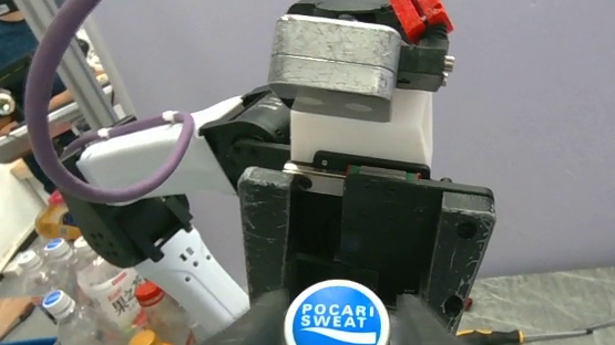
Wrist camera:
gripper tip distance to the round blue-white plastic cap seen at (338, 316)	1.8 cm
